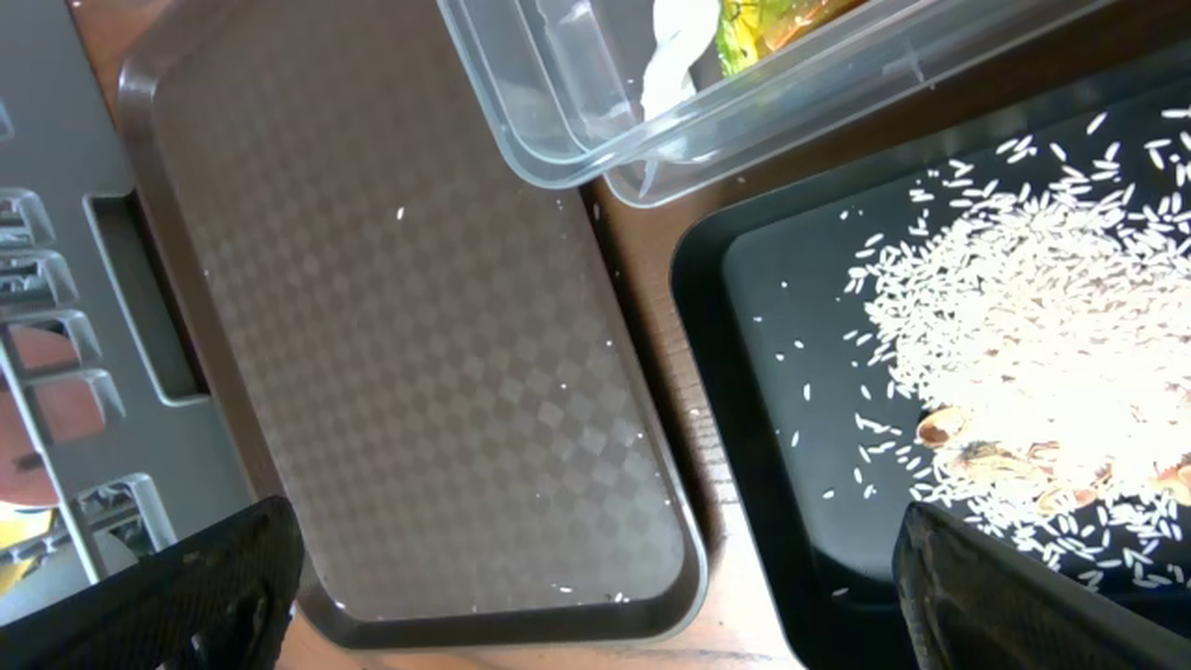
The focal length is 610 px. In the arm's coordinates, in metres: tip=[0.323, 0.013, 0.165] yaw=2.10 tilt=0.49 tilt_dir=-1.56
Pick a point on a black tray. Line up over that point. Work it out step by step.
Black tray: at (763, 261)
Going straight down, the gripper lands at: (767, 348)
Offset right in the image ≈ -0.004 m
Offset up in the image ≈ 0.035 m
Image right, in the arm's axes = (cos(yaw), sin(yaw)) = (cos(2.10), sin(2.10)) = (-0.505, 0.863)
Image up, in the arm's axes = (-sin(yaw), cos(yaw)) = (-0.863, -0.505)
Move = offset right · image right + offset up · image up = -0.004 · (-0.505, 0.863) + 0.035 · (-0.863, -0.505) = (-0.028, -0.021) m
New position = tip + move = (0.323, 0.013) + (-0.028, -0.021) = (0.295, -0.008) m
Length of the move = √((-0.028)² + (-0.021)²) = 0.035 m
Lined up before moving (within 0.02 m)? 0.035 ≥ 0.02, so no
